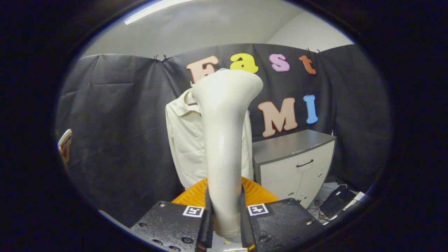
Between the white garment steamer located at (224, 132) and the grey-topped white cabinet located at (298, 157), the nearer to the camera turns out to be the white garment steamer.
Between the cream shirt located at (184, 143) and the spot at pixel (265, 205), the nearer to the camera turns out to be the spot at pixel (265, 205).
Between the spot at pixel (240, 62) and the spot at pixel (318, 163), the nearer to the camera turns out to be the spot at pixel (318, 163).
Between the spot at pixel (317, 134) and the spot at pixel (312, 157), the nearer to the camera turns out to be the spot at pixel (312, 157).
In camera coordinates, the spot at pixel (273, 186) has a depth of 19.4 in.
Measured from the camera, the spot at pixel (248, 137) is 19.9 in away.
Between the spot at pixel (317, 134) and the grey-topped white cabinet located at (298, 157), the distance is 14.1 in.
